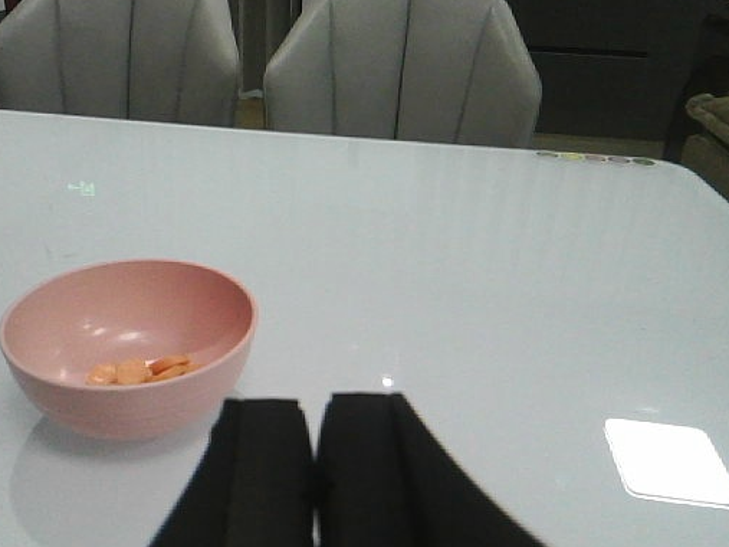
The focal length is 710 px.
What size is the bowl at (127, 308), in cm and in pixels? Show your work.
Real span: about 11.9 cm
Edges: (2, 349), (248, 349)
Span in pixels = 248 - 2 = 246 px
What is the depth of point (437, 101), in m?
1.29
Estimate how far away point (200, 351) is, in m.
0.42
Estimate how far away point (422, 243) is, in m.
0.62
